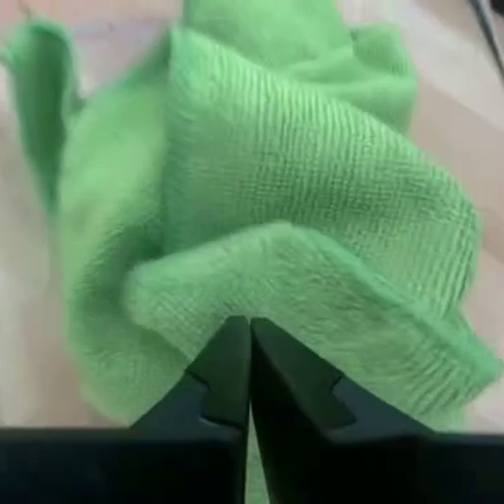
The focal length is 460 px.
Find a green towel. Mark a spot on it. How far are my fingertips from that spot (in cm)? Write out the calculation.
Where the fingertips would meet: at (254, 332), depth ≈ 10.9 cm
Green towel: at (249, 200), depth ≈ 12.3 cm
Ahead = object depth − fingertip depth = 12.3 − 10.9 = 1.4 cm
Right of the fingertips ≈ 0.0 cm
Down from the fingertips ≈ -3.3 cm
Distance = √(ahead² + right² + down²) = √(1.4² + 0.0² + (-3.3)²) = 3.6 cm
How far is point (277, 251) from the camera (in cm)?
11.6
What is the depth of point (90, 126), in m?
0.14
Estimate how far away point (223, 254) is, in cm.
11.7
